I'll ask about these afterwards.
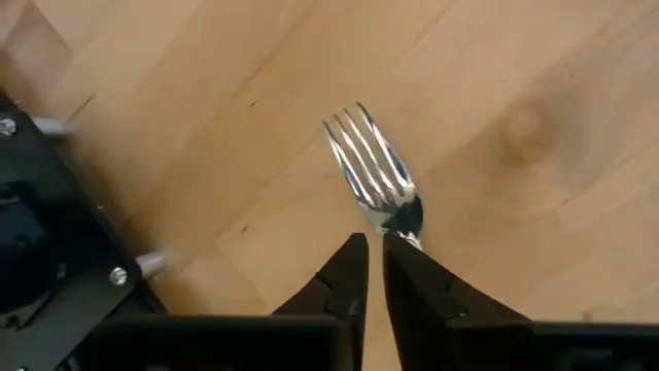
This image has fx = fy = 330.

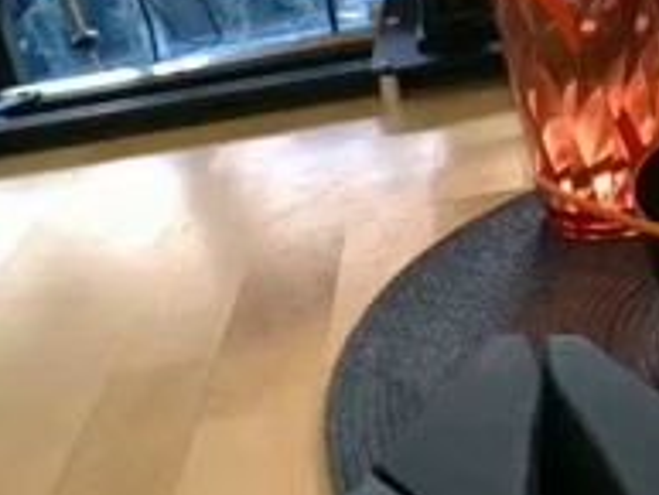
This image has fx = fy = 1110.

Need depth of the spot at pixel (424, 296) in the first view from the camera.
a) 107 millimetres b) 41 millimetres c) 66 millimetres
c
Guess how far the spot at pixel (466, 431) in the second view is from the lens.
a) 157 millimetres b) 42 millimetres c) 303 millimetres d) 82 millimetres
d
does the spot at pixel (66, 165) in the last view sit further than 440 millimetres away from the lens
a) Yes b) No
a
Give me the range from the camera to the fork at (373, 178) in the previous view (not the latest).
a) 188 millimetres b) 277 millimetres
a
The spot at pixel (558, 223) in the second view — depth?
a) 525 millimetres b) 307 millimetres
a
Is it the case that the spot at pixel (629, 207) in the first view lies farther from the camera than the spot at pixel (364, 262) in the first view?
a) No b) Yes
b
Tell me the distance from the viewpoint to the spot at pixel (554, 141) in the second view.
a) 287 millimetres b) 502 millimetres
b
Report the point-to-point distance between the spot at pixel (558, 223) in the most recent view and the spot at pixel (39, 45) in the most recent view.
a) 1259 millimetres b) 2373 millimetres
b
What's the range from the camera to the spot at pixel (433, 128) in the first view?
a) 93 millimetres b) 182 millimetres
b
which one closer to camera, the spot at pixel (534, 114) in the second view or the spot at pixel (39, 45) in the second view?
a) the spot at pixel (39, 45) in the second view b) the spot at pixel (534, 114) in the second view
b
